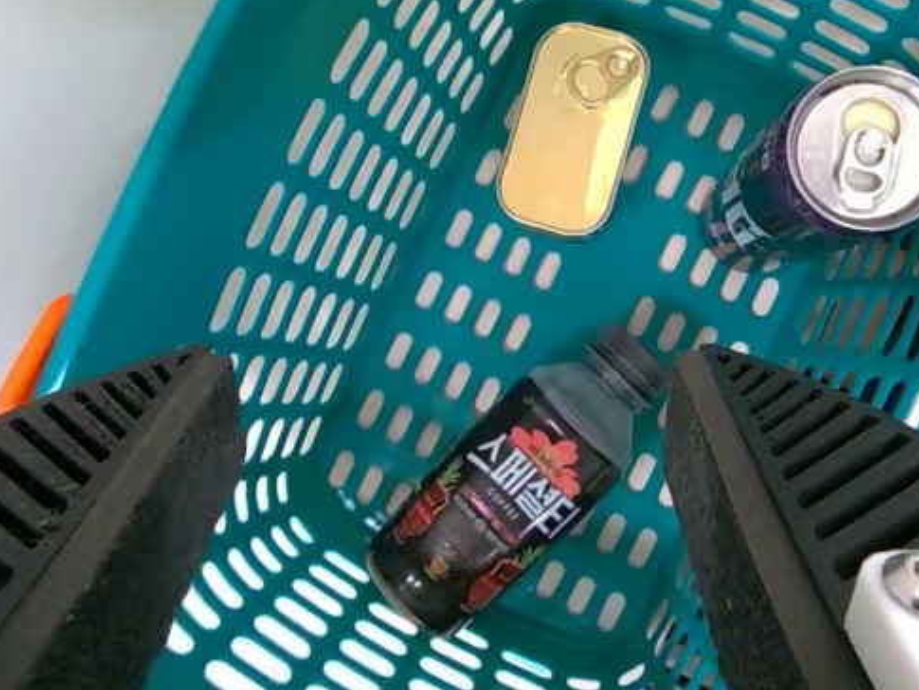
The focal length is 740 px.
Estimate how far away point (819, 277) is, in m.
0.366
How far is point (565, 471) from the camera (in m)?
0.325
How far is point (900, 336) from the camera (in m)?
0.273
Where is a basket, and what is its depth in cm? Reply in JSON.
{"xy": [309, 224], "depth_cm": 30.0}
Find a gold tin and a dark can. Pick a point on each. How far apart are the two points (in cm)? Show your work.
Gold tin: at (558, 179), depth: about 35.0 cm
Dark can: at (857, 160), depth: about 24.0 cm
Gap across the image: about 9.1 cm
Depth gap = 35.0 - 24.0 = 11.0 cm
Distance = sqrt(gap across the image^2 + depth gap^2) = sqrt(9.1^2 + 11.0^2) = 14.3 cm
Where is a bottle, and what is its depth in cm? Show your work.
Position in the image: (516, 482)
Opposite edges: (394, 605), (646, 353)
Apparent span = sqrt((646 - 394)^2 + (605 - 353)^2) = 356 px
Actual span: about 16.1 cm
Distance from the camera = focal length * actual span / apparent span = 740 * 16.1 / 356 = 33.5 cm
